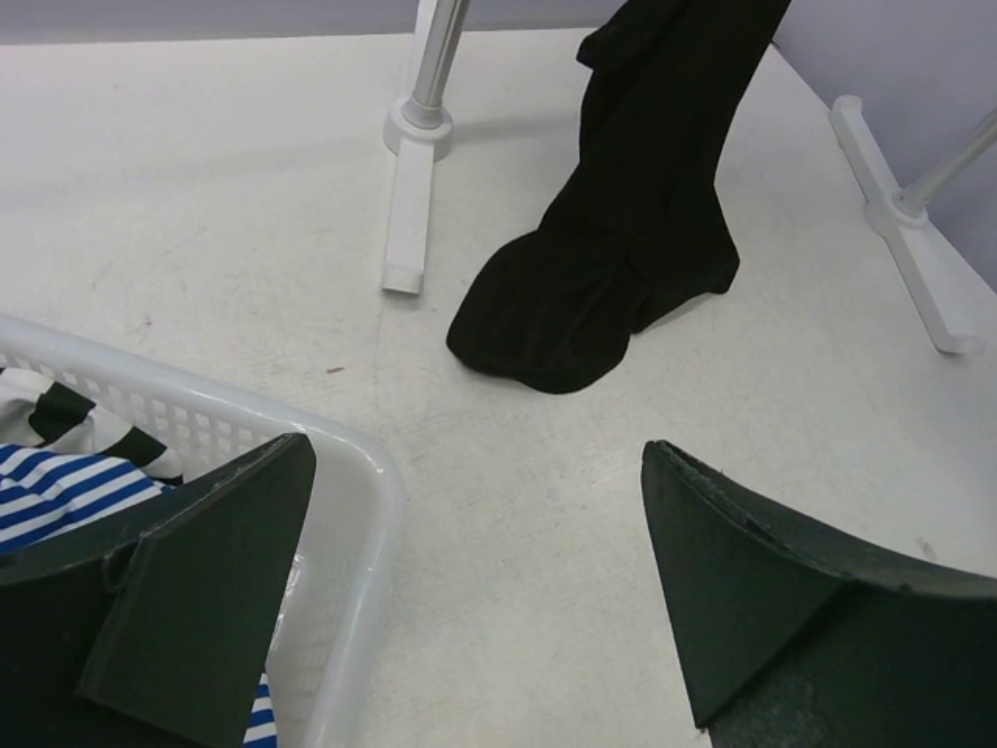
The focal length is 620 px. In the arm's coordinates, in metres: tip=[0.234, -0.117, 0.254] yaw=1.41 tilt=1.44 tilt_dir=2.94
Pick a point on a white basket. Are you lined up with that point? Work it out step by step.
White basket: at (206, 419)
Going straight down, the gripper lands at: (376, 621)
Error right in the image ≈ -0.097 m
Error up in the image ≈ 0.069 m
Image right, in the arm's axes = (cos(yaw), sin(yaw)) = (cos(1.41), sin(1.41)) = (0.160, 0.987)
Image up, in the arm's axes = (-sin(yaw), cos(yaw)) = (-0.987, 0.160)
Move = error right × image right + error up × image up = -0.097 × (0.160, 0.987) + 0.069 × (-0.987, 0.160) = (-0.084, -0.085) m
Target = tip + move = (0.234, -0.117) + (-0.084, -0.085) = (0.150, -0.202) m
Length of the move = √((-0.084)² + (-0.085)²) = 0.120 m
Lined up (within 0.02 m)? 0.120 ≥ 0.02, so no
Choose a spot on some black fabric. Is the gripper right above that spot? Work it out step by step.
Black fabric: at (631, 240)
Going straight down, the gripper lands at: (376, 621)
Error right in the image ≈ 0.163 m
Error up in the image ≈ 0.286 m
Image right, in the arm's axes = (cos(yaw), sin(yaw)) = (cos(1.41), sin(1.41)) = (0.160, 0.987)
Image up, in the arm's axes = (-sin(yaw), cos(yaw)) = (-0.987, 0.160)
Move = error right × image right + error up × image up = 0.163 × (0.160, 0.987) + 0.286 × (-0.987, 0.160) = (-0.256, 0.207) m
Target = tip + move = (0.234, -0.117) + (-0.256, 0.207) = (-0.022, 0.090) m
Length of the move = √((-0.256)² + 0.207²) = 0.329 m
Lined up (within 0.02 m)? 0.329 ≥ 0.02, so no
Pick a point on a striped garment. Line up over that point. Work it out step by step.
Striped garment: at (53, 494)
Going straight down, the gripper lands at: (376, 621)
Error right in the image ≈ -0.145 m
Error up in the image ≈ 0.023 m
Image right, in the arm's axes = (cos(yaw), sin(yaw)) = (cos(1.41), sin(1.41)) = (0.160, 0.987)
Image up, in the arm's axes = (-sin(yaw), cos(yaw)) = (-0.987, 0.160)
Move = error right × image right + error up × image up = -0.145 × (0.160, 0.987) + 0.023 × (-0.987, 0.160) = (-0.046, -0.139) m
Target = tip + move = (0.234, -0.117) + (-0.046, -0.139) = (0.188, -0.256) m
Length of the move = √((-0.046)² + (-0.139)²) = 0.146 m
Already lined up (within 0.02 m)? 0.146 ≥ 0.02, so no
